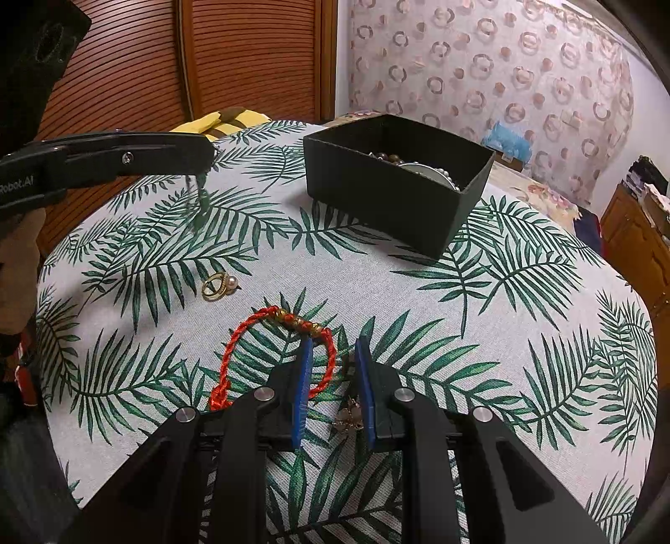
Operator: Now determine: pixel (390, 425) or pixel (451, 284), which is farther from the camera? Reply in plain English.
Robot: Pixel (451, 284), by depth.
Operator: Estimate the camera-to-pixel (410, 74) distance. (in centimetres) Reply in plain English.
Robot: Depth: 145.4 cm.
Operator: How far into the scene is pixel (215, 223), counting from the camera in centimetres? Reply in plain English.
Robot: I'd say 20.1 cm.
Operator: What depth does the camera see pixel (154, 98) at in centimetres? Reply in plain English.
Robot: Maybe 52.8 cm.
